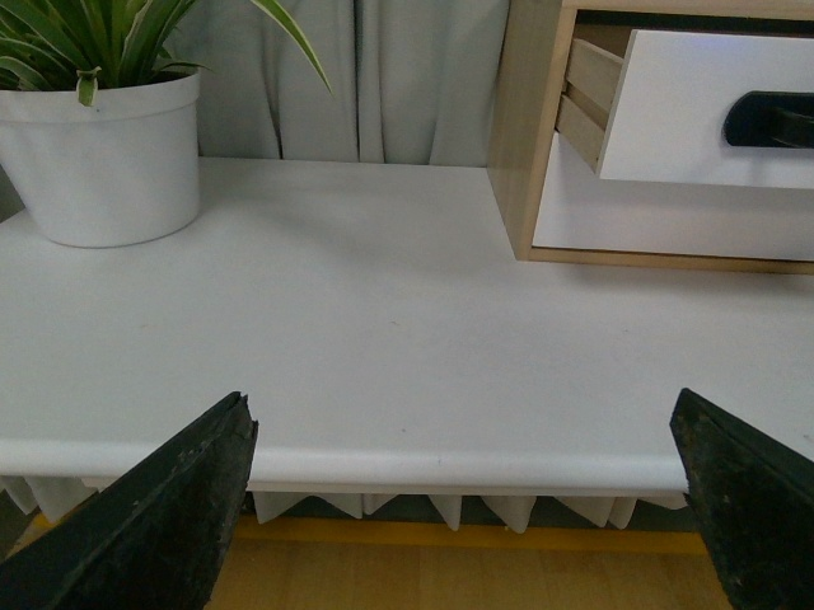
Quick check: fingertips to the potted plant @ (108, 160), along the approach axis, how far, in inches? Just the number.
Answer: 13
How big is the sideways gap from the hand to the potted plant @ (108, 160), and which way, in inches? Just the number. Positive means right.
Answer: -10
